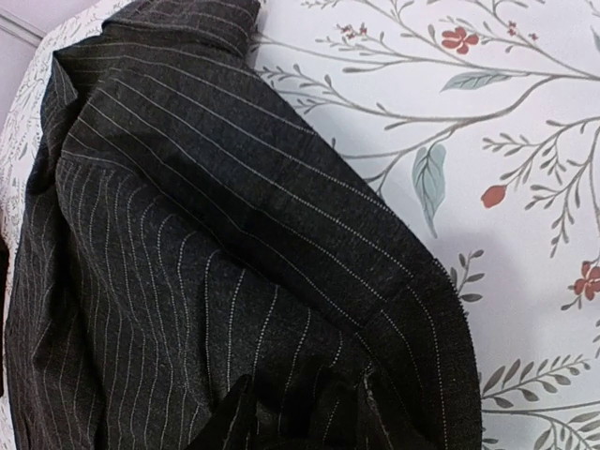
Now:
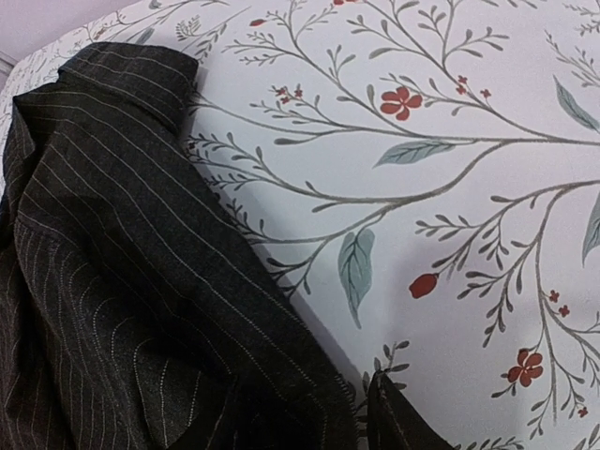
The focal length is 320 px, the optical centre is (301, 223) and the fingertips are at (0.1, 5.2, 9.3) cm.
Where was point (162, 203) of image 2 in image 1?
[229, 124]
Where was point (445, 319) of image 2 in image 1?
[515, 228]
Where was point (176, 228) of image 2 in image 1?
[246, 143]
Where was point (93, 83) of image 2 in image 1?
[144, 29]
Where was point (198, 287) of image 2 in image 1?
[273, 195]
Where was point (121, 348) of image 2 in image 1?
[191, 258]
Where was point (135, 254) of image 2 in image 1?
[198, 174]
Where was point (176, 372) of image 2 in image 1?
[254, 280]
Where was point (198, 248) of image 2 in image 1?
[273, 158]
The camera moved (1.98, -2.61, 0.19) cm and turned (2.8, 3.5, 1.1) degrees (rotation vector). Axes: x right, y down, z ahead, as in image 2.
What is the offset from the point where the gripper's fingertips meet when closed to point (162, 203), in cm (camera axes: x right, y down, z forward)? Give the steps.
Match in image 1: (229, 124)
Lens distortion: small
With the camera's turn undone = (229, 124) rotated by (-2.8, -3.5, -1.1) degrees = (208, 141)
Shift in y = 141 - 203 = -62 px
Pixels from centre = 141 - 223 = -82 px
Depth = (focal length * move down - pixels from centre * move ahead) / shift = (320 * (-2.61) - (-82) * 0.19) / (-62) = (-835.2 - (-15.58)) / (-62) = -819.62 / (-62) = 13.2 cm
Right of the camera: about -6.1 cm
Down from the camera: about -0.9 cm
From the fingertips = (right, down, depth) - fingertips = (-6.1, -0.9, 13.2) - (0.1, 5.2, 9.3) = (-6.2, -6.1, 3.9) cm
Between the fingers? no
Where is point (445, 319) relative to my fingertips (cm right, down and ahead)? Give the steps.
Match in image 1: (515, 228)
Lens distortion: too large to triangulate
Depth by eye: about 9.3 cm
Right of the camera: about 4.7 cm
Down from the camera: about 3.1 cm
From the fingertips = (right, down, depth) - fingertips = (4.7, 3.1, 9.3) - (0.1, 5.2, 9.3) = (4.6, -2.1, 0.0) cm
Between the fingers? maybe
